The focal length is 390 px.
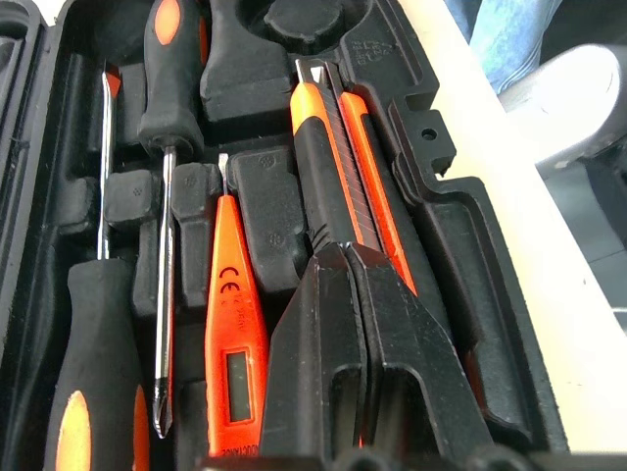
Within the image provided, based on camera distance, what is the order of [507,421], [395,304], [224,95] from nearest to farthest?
[395,304], [507,421], [224,95]

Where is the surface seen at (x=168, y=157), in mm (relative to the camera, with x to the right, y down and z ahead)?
(-51, -28, 136)

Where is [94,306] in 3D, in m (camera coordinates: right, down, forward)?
(-0.063, 0.020, 0.110)

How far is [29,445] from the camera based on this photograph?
3.83 inches

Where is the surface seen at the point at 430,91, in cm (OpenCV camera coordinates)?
(3.9, -4.9, 12.9)

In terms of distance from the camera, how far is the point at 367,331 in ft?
0.210

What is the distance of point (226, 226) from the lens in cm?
12.0

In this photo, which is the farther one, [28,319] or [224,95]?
[224,95]

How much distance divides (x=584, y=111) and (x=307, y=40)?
255 millimetres

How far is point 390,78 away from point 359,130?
0.085 ft

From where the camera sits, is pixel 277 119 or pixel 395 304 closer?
pixel 395 304

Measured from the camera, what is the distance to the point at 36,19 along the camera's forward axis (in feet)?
0.550

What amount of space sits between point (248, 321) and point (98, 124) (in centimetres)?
10.7

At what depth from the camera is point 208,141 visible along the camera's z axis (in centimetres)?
15.2

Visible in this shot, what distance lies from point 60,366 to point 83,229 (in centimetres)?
4.3

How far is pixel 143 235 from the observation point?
123mm

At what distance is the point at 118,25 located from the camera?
7.04 inches

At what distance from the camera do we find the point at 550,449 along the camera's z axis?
0.083 meters

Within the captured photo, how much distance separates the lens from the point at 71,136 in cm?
14.2

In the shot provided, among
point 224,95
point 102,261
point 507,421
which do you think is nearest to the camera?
point 507,421

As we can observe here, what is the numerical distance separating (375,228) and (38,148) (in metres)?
0.117

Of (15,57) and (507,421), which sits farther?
(15,57)

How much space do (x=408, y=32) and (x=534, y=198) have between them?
7.8 cm
